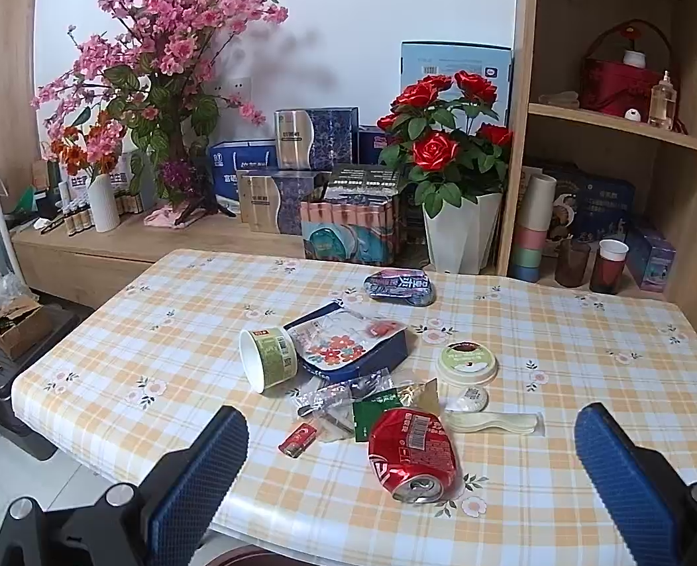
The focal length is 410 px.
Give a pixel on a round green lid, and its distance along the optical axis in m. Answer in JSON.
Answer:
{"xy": [467, 364], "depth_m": 0.539}

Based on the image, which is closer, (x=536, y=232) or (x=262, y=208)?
(x=536, y=232)

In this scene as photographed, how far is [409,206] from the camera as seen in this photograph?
38.23 inches

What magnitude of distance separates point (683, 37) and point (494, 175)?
0.631 metres

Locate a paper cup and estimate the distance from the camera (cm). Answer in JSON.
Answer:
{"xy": [268, 359], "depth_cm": 50.2}

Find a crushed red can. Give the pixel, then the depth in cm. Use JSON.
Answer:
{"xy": [412, 452], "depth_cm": 39.8}

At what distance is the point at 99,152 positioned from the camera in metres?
0.822

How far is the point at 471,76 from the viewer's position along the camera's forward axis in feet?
2.157

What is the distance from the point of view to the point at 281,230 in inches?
43.17

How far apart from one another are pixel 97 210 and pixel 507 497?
144.3 cm

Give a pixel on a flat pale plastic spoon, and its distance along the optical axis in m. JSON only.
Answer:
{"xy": [494, 422], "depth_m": 0.450}

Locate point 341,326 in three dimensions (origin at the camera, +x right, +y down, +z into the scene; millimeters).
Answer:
(-11, 64, 599)

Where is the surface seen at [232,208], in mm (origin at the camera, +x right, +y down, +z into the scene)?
(-370, -233, 1248)

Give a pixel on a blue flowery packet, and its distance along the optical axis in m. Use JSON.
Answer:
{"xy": [345, 351], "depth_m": 0.547}

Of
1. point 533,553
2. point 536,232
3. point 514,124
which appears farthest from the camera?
point 536,232

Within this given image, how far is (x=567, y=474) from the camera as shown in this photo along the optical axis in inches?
14.92

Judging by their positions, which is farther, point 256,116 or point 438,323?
point 256,116

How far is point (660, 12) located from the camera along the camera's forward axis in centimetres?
62.2

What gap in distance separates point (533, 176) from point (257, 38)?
0.914 m

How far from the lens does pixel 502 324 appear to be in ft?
2.119

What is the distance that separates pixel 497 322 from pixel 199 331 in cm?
50.9

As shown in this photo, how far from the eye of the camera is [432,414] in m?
0.427

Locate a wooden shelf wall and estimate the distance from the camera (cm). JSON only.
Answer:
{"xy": [597, 14], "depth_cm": 70.1}
